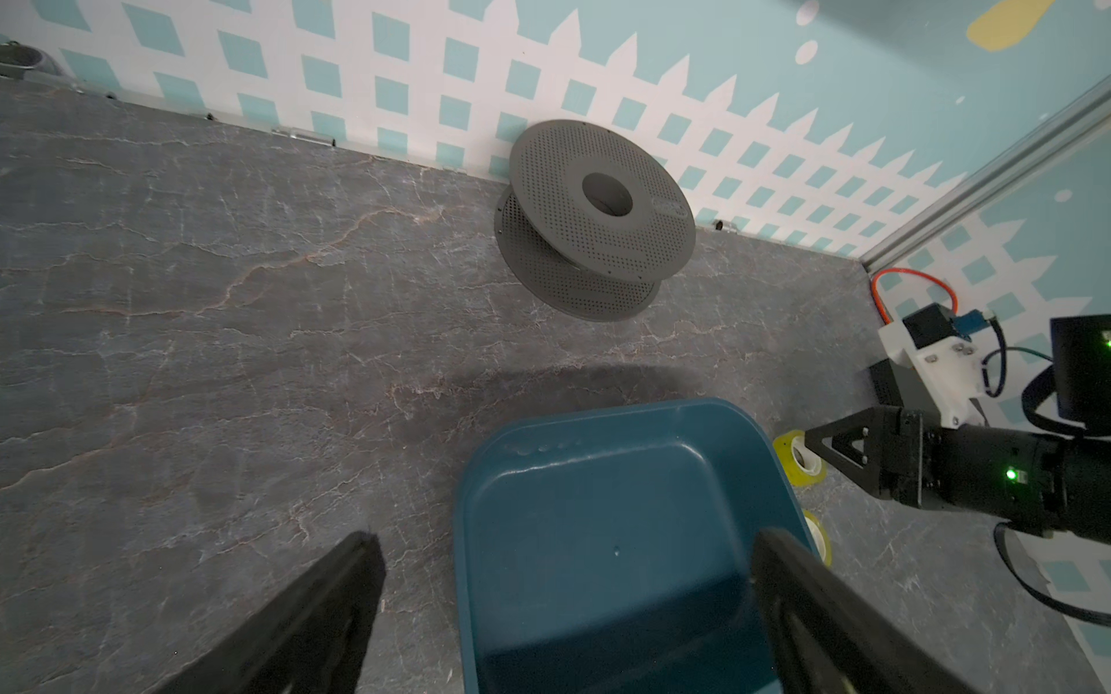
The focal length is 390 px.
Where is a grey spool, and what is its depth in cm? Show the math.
Pixel: (592, 297)
Endpoints: (495, 224), (635, 314)
Size in pixels = sqrt((635 - 495)**2 + (314 - 224)**2) = 166 px
True size ~ 16.9 cm
Distance = focal length * true size / size in pixels = 390 * 16.9 / 166 = 39.7 cm
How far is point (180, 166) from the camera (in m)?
0.31
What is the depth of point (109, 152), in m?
0.30
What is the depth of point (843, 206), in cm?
57.9
